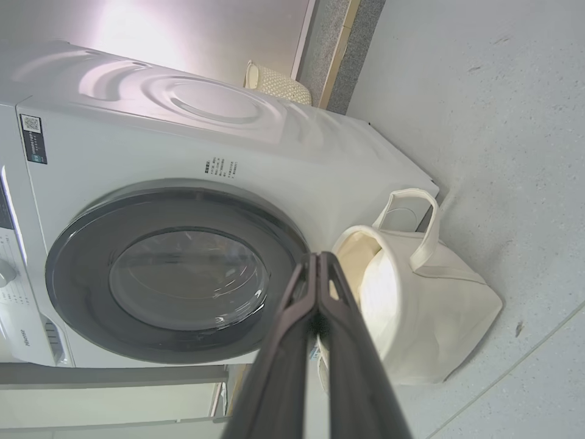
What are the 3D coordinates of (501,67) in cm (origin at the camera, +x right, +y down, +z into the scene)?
(39.6, -29.0, 52.9)

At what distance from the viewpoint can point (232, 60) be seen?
119.9 centimetres

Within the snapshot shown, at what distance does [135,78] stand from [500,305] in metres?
0.802

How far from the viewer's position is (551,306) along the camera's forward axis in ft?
1.291

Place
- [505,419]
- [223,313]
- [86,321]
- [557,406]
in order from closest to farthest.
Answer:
[557,406] → [505,419] → [86,321] → [223,313]

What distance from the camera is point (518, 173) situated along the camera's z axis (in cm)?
47.7

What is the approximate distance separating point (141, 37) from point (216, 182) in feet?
3.125

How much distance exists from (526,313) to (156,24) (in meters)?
1.365

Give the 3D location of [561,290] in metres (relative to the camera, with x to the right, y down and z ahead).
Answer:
(0.378, 0.100, 0.384)

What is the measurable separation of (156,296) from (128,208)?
26.5 cm

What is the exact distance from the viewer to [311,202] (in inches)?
21.15

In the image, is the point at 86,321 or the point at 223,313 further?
the point at 223,313

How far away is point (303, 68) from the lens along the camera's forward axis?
1.238 meters

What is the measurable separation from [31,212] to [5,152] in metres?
0.095

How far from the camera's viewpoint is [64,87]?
0.482 m

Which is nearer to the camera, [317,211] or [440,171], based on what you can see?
[317,211]

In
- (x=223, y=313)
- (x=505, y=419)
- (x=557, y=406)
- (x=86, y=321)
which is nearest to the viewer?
(x=557, y=406)

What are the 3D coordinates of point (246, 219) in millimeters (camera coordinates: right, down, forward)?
(-74, 0, 500)

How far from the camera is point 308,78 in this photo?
117.1 centimetres

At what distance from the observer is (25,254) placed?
51.5 centimetres

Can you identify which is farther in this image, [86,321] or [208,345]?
[208,345]

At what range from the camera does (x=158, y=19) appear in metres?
1.085

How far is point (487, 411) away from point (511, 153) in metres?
0.440
